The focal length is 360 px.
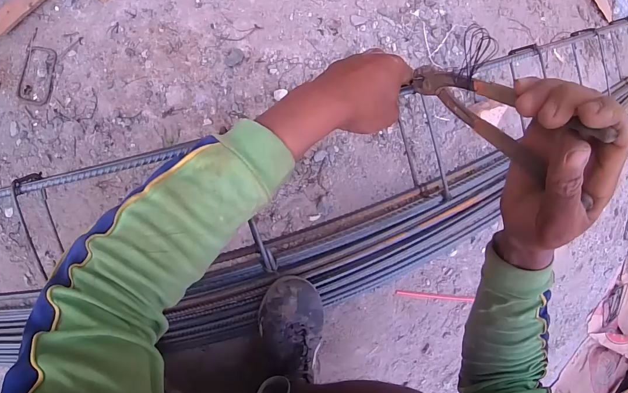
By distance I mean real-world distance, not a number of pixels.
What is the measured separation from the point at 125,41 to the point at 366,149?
45.7 centimetres

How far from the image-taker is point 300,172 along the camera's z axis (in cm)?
59.1

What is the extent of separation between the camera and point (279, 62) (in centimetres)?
55.9

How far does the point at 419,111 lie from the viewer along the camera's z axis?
0.638 meters

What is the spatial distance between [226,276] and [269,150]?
286mm

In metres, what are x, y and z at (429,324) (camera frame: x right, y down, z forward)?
(0.229, 0.273, 0.672)

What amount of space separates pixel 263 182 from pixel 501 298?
23.5cm

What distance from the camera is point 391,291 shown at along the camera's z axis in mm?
643

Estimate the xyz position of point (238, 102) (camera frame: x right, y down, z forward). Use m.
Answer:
(-0.122, -0.148, 0.550)

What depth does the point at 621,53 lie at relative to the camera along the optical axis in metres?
0.814

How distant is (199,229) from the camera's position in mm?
230

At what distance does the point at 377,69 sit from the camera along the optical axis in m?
0.309

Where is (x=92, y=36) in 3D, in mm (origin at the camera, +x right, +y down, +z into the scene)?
(-379, -245, 474)

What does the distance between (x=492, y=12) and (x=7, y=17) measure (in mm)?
1005

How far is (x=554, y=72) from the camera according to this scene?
70.8 centimetres

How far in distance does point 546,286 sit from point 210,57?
1.814 feet

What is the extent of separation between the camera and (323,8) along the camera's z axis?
1.880ft
